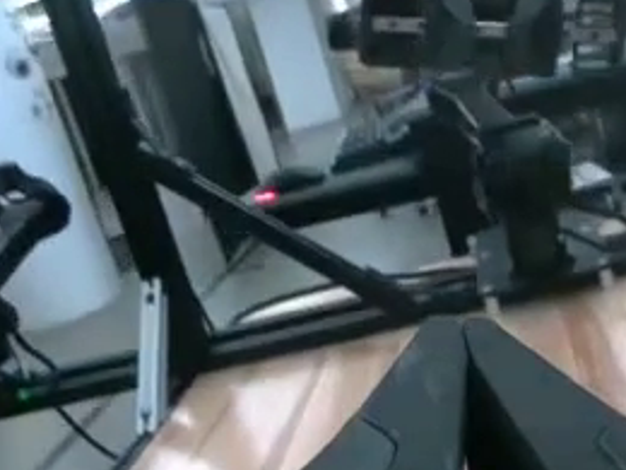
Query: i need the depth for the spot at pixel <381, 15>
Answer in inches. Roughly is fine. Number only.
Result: 22
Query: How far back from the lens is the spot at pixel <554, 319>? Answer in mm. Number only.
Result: 659
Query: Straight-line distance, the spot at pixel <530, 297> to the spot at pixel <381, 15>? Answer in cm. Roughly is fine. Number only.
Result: 32
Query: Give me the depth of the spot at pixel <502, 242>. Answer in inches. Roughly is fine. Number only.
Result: 32
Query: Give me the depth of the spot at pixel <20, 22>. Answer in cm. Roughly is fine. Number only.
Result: 425
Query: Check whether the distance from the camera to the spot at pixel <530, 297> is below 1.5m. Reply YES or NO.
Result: YES
